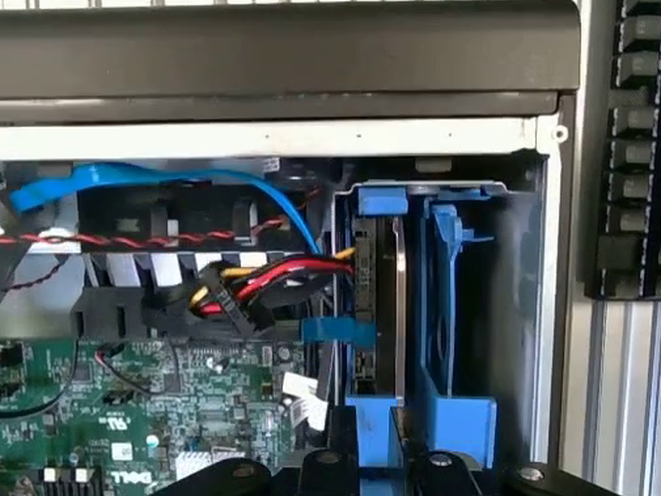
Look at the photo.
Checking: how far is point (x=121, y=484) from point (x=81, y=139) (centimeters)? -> Around 26.2 cm
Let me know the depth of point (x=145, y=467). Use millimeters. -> Around 332 mm
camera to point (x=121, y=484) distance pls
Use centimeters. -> Around 33.3 cm
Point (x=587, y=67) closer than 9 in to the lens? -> No
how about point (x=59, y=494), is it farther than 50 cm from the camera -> No
